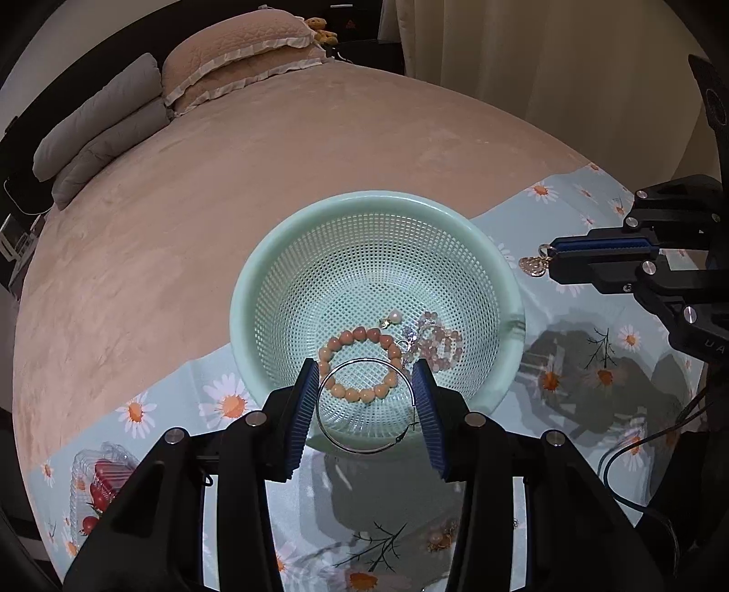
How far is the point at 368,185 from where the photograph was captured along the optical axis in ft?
1.19

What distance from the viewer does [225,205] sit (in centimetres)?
36.2

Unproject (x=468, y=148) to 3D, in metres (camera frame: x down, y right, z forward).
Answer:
(-0.257, 0.180, 0.416)

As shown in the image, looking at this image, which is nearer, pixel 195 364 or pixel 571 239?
pixel 571 239

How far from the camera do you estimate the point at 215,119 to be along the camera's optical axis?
0.61 meters

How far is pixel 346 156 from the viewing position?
1.332 feet

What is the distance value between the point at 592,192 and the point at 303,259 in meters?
0.53

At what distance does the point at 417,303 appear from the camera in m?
0.27

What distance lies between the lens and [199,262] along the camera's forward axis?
30.6cm

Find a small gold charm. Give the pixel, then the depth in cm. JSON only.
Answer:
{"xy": [533, 265], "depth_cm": 11.5}

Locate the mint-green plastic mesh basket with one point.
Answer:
[469, 237]

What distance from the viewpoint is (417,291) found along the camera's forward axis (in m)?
0.27

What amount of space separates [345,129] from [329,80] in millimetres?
428

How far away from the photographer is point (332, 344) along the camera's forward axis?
0.788 feet

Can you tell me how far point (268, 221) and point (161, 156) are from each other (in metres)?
0.52

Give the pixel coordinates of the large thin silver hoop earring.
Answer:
(367, 405)

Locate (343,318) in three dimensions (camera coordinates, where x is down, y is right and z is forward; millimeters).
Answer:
(20, -19, 261)

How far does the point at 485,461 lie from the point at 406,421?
15.7 centimetres

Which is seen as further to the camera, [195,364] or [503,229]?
[503,229]

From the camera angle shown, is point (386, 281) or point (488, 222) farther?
point (488, 222)
